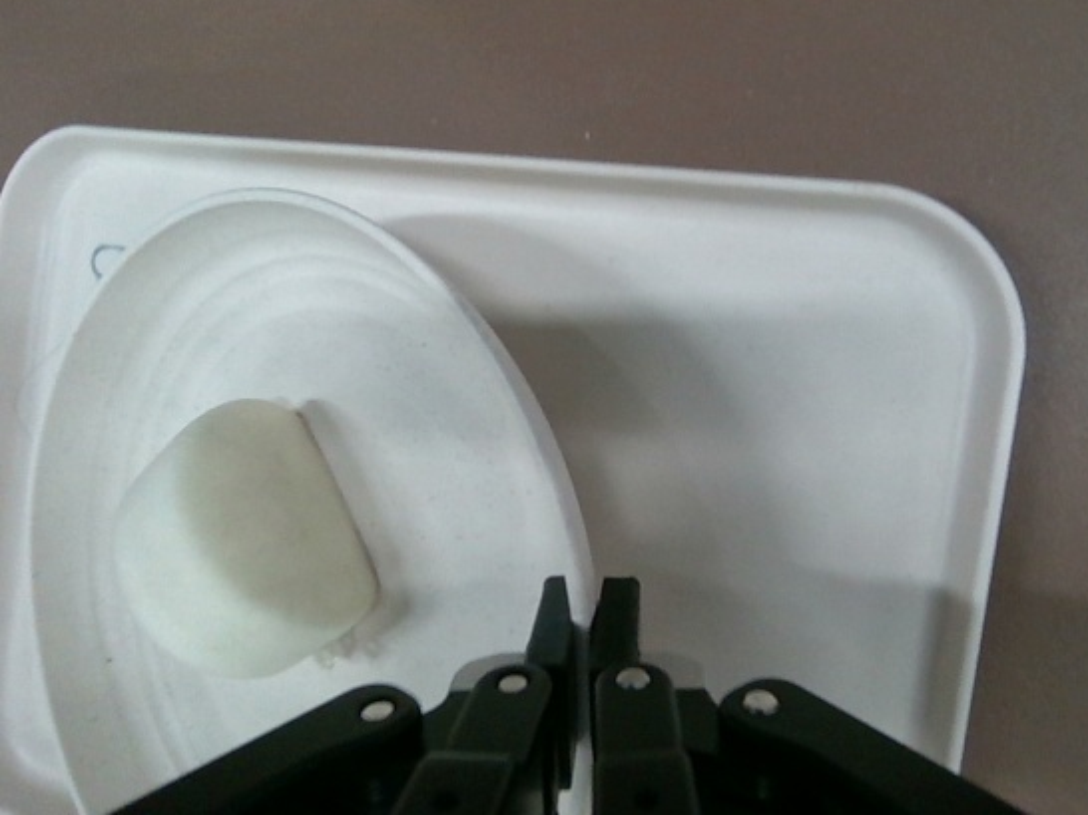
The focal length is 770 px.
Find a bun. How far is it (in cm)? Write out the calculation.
Pixel: (242, 537)
Edge pixels: (177, 433), (294, 666)
Size in pixels = √((294 - 177)² + (666 - 433)²) = 261 px
Real size ≈ 6.2 cm
Depth = focal length × real size / size in pixels = 770 × 6.2 / 261 = 18.3 cm
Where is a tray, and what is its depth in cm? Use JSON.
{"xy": [798, 417], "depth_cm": 18.0}
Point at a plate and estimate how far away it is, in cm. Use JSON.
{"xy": [339, 317], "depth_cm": 19.4}
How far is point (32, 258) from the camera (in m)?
0.26
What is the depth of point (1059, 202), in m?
0.17
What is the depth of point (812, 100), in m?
0.18
